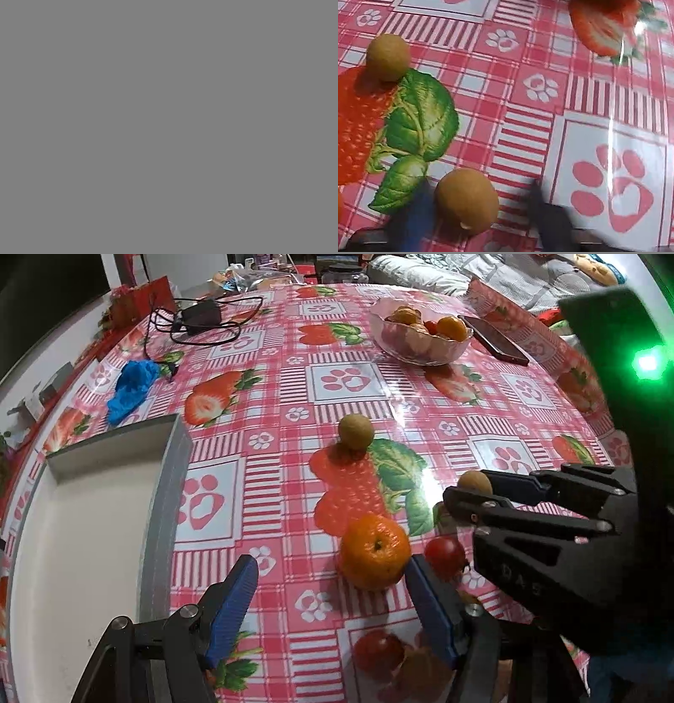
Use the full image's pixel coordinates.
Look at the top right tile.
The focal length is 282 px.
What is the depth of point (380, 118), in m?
0.146
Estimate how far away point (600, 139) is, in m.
0.136
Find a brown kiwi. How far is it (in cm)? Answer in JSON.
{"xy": [467, 201], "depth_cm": 10.3}
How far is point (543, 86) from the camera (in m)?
0.153
